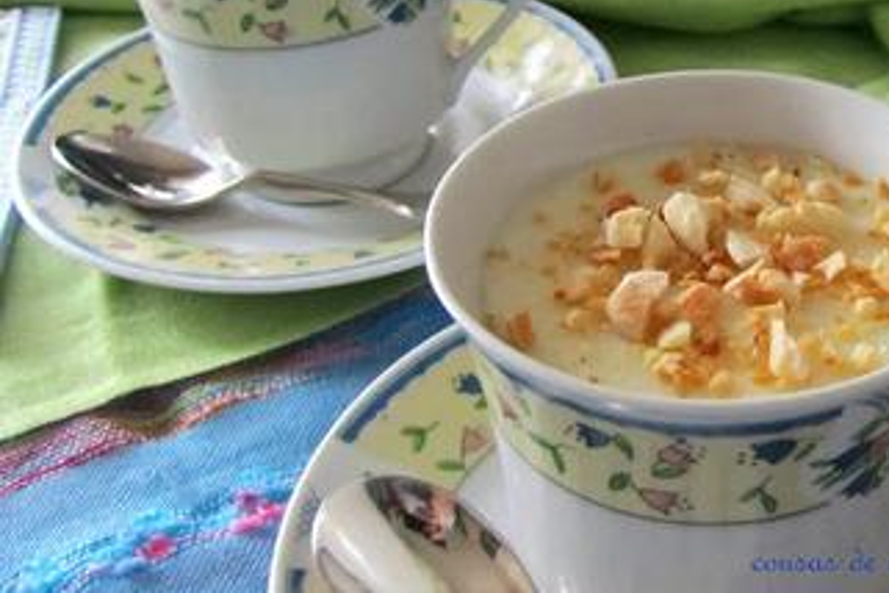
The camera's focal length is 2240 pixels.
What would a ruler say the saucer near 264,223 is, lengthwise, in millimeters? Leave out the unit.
133
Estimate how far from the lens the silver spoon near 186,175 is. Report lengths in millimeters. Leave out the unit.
509
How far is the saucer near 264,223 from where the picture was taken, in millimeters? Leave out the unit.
498
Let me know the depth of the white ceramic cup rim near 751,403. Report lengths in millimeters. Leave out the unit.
344
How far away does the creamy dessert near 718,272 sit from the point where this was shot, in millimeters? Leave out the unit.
386
